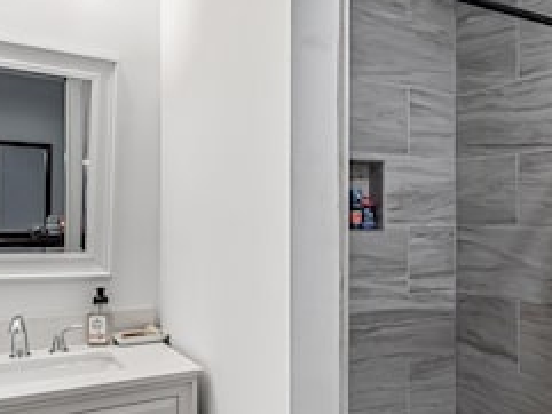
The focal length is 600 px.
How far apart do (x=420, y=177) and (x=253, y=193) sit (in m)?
1.31

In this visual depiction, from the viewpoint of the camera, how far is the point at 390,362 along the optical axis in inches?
98.9

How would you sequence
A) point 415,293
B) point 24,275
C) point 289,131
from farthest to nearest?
point 415,293 → point 24,275 → point 289,131

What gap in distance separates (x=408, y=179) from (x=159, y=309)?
1123 mm

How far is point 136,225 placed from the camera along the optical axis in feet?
7.43

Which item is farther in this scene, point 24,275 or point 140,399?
point 24,275

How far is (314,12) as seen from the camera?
4.19 ft

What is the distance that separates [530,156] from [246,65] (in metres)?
1.31

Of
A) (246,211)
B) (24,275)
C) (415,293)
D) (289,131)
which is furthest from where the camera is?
(415,293)

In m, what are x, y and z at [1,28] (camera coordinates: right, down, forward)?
(-0.81, -0.55, 2.13)

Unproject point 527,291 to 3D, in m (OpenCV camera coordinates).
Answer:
(1.03, 0.34, 2.26)

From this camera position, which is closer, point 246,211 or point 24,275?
point 246,211

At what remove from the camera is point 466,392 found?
2.57 m

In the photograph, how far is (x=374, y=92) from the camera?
250 centimetres

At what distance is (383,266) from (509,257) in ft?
1.75

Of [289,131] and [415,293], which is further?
[415,293]

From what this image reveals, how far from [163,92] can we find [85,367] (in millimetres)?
945

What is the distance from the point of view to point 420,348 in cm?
257

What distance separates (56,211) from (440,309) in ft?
5.13

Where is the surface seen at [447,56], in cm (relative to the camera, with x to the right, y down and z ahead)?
(80, -69, 264)

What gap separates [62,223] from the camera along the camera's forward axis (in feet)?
7.19

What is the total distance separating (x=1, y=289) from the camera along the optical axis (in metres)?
2.13

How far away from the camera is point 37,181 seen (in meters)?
2.17
